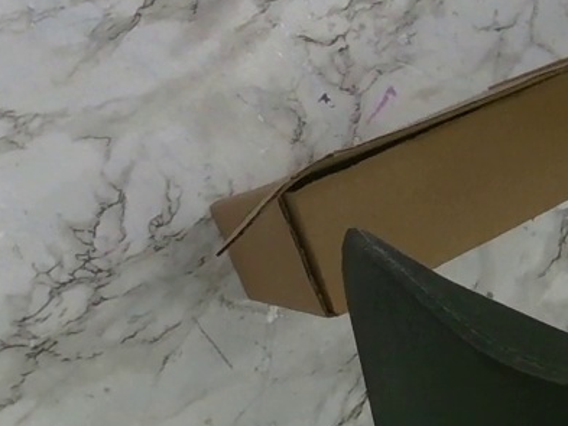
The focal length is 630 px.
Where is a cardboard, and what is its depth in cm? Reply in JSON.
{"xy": [440, 185], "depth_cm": 23.5}
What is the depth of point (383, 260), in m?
0.121
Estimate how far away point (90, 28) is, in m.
0.314
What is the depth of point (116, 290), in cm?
29.8
